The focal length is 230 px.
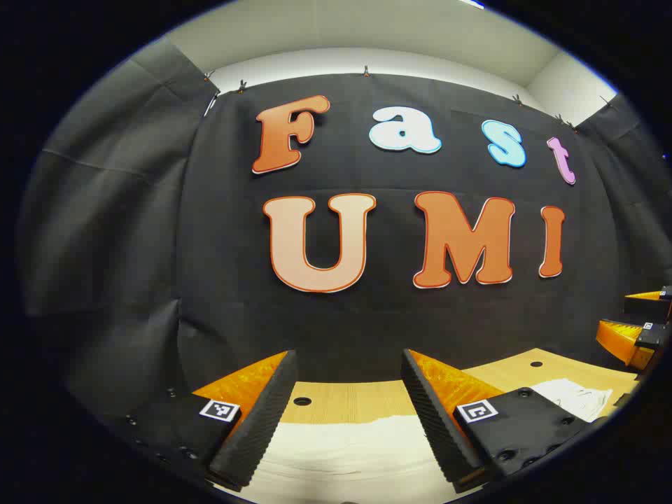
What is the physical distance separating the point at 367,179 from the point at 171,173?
0.642 m

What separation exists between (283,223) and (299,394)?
56.7 cm

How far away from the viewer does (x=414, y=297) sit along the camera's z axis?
0.593 metres

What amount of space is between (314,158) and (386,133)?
0.238 metres

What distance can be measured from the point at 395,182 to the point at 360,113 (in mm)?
313

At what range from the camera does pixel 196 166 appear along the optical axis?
600 mm

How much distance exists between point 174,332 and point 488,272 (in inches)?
38.11

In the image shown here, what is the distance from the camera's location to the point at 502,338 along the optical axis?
1.872ft

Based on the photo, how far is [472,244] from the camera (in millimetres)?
581

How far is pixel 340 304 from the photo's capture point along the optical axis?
0.598 m

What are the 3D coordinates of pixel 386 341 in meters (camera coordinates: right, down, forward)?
(0.145, 0.298, 0.591)

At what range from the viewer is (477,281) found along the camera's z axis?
0.584 meters

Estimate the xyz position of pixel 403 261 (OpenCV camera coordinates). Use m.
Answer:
(0.186, 0.029, 0.597)

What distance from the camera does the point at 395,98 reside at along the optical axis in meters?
0.611

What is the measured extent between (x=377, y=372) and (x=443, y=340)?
0.764 feet

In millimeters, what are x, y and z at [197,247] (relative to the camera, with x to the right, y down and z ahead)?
(-417, -17, 579)

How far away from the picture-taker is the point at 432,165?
0.595 m

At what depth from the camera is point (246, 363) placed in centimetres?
58.9
